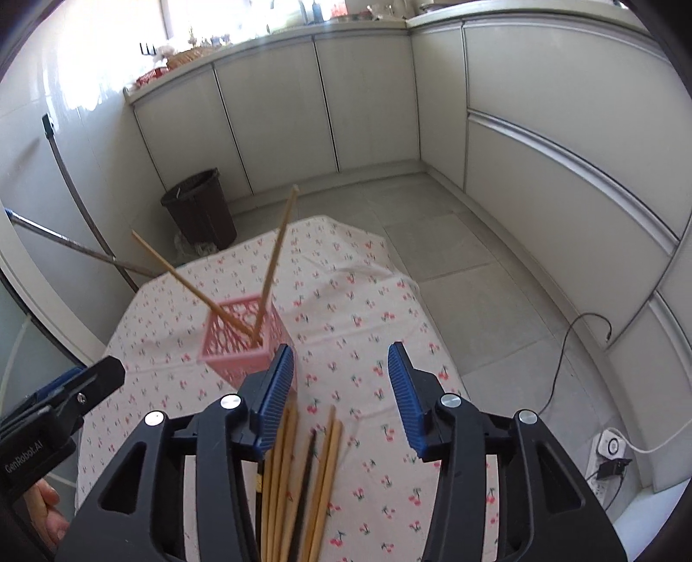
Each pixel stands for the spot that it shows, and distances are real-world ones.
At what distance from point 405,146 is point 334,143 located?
330mm

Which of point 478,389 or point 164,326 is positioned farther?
point 478,389

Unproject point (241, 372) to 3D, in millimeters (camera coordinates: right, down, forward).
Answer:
(-98, 86, 242)

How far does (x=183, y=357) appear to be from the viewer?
34.5cm

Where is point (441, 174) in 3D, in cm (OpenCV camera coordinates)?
(43.5, -48.3, 103.3)

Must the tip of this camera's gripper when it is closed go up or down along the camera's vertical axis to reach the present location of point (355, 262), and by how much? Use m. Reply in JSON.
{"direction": "up", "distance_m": 0.073}

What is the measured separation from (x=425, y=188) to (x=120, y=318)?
4.231ft

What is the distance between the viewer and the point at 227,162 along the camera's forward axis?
984 millimetres

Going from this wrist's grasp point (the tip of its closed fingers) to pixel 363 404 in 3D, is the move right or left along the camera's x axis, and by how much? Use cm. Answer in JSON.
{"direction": "right", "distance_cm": 2.3}

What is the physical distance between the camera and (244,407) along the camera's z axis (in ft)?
0.24

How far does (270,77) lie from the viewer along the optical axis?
2.533 feet

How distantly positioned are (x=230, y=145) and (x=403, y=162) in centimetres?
78.9

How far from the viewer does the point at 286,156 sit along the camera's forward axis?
1.03 m

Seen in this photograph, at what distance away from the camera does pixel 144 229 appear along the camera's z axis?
31.66 inches

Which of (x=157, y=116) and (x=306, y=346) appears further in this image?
(x=157, y=116)

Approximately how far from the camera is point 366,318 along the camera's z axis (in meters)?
0.35

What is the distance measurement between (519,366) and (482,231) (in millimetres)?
527

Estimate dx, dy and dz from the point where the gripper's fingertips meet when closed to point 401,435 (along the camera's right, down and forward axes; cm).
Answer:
(6.1, 11.6, 10.9)

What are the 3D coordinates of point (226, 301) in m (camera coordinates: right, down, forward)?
(-0.124, 0.016, 0.269)

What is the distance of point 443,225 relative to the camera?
35.42 inches

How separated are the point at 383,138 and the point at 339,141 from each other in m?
0.20

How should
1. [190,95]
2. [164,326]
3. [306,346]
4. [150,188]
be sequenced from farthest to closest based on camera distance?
1. [150,188]
2. [190,95]
3. [164,326]
4. [306,346]

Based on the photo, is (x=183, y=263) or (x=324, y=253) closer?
(x=324, y=253)

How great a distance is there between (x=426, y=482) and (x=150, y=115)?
53.78 inches

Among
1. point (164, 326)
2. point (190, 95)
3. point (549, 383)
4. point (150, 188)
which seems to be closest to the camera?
point (164, 326)

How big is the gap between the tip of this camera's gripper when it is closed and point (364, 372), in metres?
0.18

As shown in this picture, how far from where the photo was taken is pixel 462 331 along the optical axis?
596 millimetres
